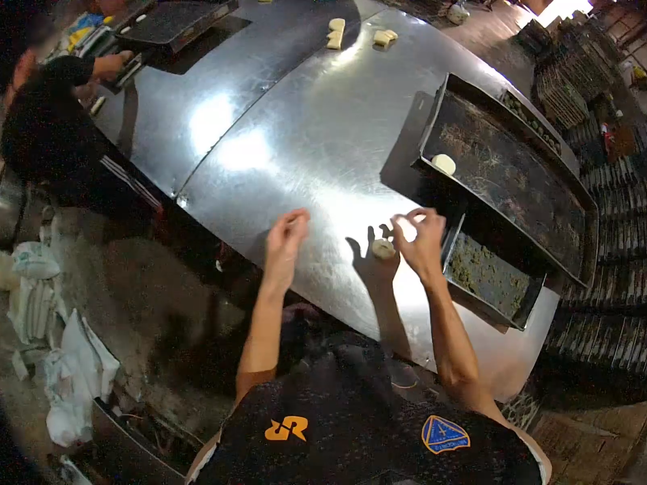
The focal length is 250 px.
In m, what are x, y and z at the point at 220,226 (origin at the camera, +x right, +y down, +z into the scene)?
(-0.251, -0.039, 0.569)

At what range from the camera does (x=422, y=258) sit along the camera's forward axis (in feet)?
1.368

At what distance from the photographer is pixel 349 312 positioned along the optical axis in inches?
21.72

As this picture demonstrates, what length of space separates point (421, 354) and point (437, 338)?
189 millimetres

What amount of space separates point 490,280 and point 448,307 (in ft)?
0.998

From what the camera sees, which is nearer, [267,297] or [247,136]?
[267,297]

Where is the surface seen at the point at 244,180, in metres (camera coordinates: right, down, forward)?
(-0.198, -0.154, 0.587)

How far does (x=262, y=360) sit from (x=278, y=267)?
17.6 cm

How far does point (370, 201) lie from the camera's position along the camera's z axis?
1.932 ft

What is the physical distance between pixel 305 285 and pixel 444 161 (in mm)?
444

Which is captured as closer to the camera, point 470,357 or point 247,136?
point 470,357

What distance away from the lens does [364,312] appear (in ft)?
1.811

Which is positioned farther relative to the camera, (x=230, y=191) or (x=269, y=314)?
(x=230, y=191)

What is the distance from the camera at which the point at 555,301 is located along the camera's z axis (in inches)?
22.73

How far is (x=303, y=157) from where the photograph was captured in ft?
1.967

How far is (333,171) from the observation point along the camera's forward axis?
1.956 ft

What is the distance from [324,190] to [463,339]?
44.7 centimetres

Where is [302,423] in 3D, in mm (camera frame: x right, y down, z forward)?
(-28, 190, 212)

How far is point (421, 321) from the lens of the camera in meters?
0.566

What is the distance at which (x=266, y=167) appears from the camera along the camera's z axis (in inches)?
23.27

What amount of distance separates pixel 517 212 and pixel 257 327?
0.704 metres
